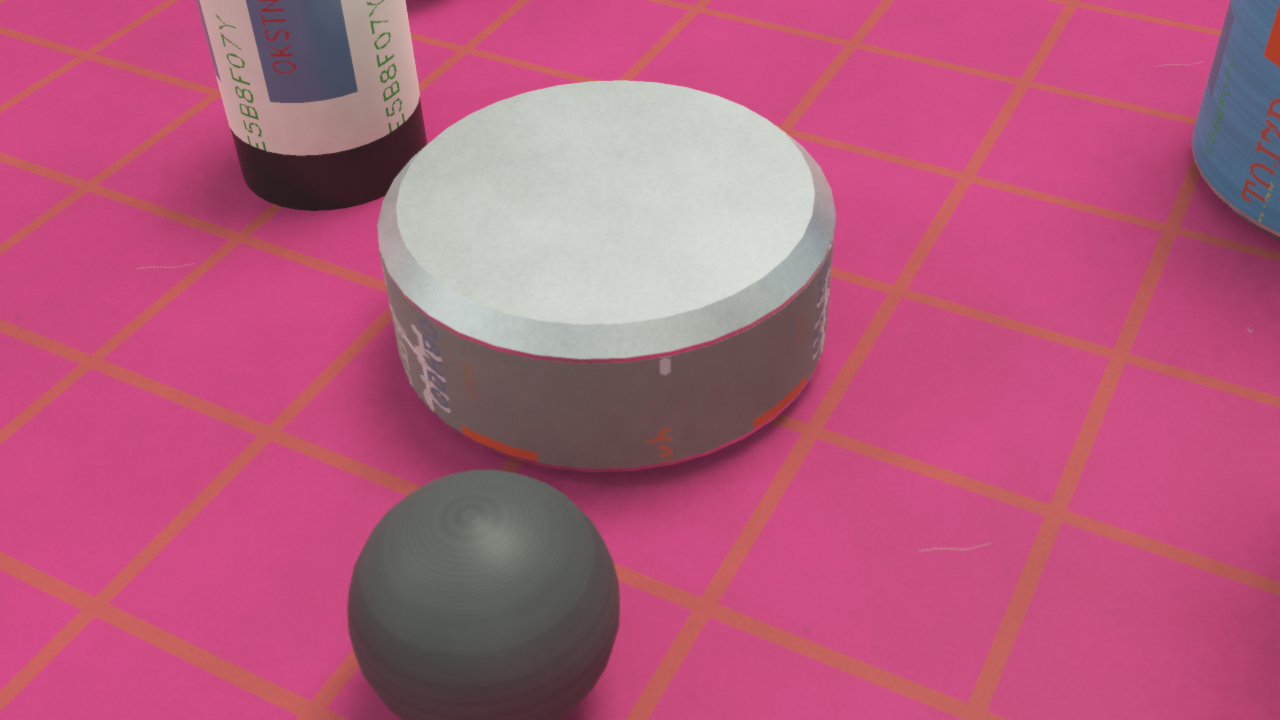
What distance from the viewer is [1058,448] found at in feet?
0.826

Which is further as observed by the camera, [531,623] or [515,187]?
[515,187]

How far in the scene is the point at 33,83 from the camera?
35.9 cm

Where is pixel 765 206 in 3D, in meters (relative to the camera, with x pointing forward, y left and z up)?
(0.250, -0.023, 0.028)

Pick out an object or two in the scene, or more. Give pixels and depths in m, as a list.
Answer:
- ball (483, 601): 0.185 m

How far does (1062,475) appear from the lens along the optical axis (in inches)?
9.71

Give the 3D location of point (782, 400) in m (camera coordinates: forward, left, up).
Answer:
(0.253, -0.026, -0.007)

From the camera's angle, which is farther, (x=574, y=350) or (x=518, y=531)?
(x=574, y=350)

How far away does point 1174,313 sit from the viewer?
278mm

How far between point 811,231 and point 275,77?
0.121m

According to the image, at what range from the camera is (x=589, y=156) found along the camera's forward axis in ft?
0.865

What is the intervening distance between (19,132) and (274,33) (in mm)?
98

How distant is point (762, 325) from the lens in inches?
9.25

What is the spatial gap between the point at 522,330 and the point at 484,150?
5.3 centimetres

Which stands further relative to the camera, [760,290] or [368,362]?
[368,362]

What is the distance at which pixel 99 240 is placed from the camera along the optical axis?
1.008ft

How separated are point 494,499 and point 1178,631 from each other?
0.369 ft

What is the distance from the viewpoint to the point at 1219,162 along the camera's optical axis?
298mm
